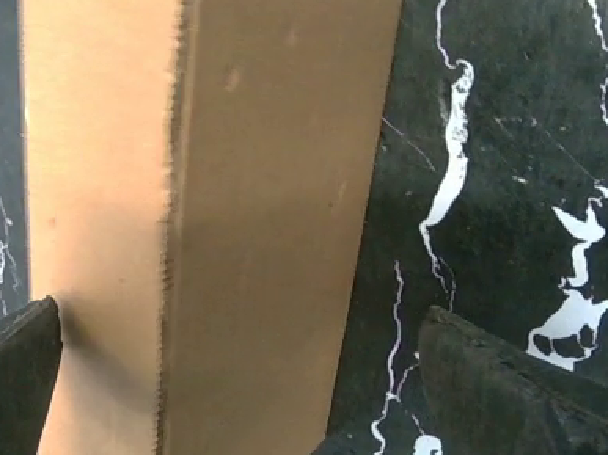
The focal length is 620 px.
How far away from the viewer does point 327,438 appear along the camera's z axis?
0.761ft

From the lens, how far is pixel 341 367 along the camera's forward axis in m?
0.220

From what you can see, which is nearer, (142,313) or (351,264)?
(142,313)

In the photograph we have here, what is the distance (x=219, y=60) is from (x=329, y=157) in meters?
0.058

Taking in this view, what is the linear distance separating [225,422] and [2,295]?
0.750ft

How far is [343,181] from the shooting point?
180 mm

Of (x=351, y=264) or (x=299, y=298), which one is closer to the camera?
(x=299, y=298)

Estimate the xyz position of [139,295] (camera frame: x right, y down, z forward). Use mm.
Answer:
(-35, 14, 127)

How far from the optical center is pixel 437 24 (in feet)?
0.576

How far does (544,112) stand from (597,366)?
7.1 centimetres

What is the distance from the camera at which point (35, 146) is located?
0.137m

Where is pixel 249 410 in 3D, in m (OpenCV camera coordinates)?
(-0.015, 0.051, 0.170)

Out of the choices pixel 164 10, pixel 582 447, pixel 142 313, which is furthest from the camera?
pixel 142 313

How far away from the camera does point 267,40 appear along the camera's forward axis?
0.127 meters

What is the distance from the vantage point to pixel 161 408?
0.132 metres

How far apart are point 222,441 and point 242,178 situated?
72mm

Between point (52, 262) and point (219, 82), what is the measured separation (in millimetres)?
63

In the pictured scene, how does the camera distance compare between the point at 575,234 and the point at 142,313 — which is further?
the point at 575,234

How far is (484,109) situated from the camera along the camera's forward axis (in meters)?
0.175

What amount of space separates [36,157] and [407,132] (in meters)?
0.106

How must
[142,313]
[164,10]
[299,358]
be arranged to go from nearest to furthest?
[164,10]
[142,313]
[299,358]

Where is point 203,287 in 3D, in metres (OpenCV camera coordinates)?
(-0.022, 0.013, 0.133)

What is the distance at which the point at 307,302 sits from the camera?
183 mm
